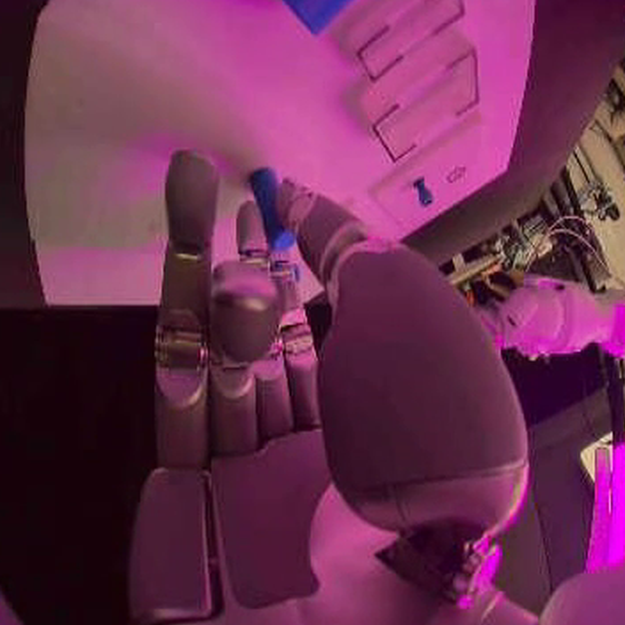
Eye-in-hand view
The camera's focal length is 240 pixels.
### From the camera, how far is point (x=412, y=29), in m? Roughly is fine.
Looks like 0.07 m.

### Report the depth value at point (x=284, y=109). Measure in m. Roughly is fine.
0.11 m.

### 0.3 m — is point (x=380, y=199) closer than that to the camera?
Yes.

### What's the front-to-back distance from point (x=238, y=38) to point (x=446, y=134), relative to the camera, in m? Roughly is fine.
0.08 m, approximately.

